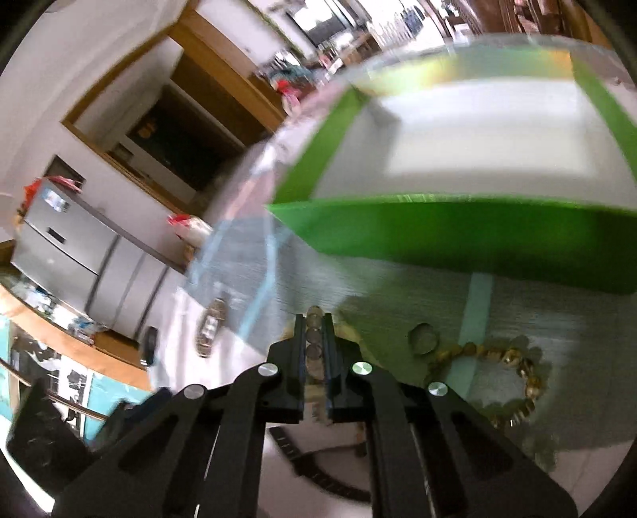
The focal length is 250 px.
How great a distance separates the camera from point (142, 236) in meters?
2.04

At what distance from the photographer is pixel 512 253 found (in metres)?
0.10

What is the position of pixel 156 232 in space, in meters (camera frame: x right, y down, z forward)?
(-1.636, -0.273, 2.146)

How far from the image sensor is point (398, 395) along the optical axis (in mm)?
62

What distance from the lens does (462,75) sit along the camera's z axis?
16.0cm

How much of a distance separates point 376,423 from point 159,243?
2.69 m

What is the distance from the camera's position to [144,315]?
1.59m

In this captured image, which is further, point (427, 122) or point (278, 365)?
point (427, 122)

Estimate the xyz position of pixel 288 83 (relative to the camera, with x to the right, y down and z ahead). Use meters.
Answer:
(-0.311, -2.086, 2.351)

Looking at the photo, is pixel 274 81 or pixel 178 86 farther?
pixel 178 86

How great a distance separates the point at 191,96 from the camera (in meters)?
2.97

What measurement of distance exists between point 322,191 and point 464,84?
7.64 inches

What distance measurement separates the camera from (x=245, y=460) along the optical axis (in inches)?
1.58

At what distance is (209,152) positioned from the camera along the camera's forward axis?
422.2cm

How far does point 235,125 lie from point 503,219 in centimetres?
416.5

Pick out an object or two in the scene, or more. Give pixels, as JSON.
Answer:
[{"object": "beaded bracelet", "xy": [314, 346]}, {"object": "small ring", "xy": [424, 340]}]

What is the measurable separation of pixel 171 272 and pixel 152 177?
3015mm

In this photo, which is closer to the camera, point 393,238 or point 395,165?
point 393,238
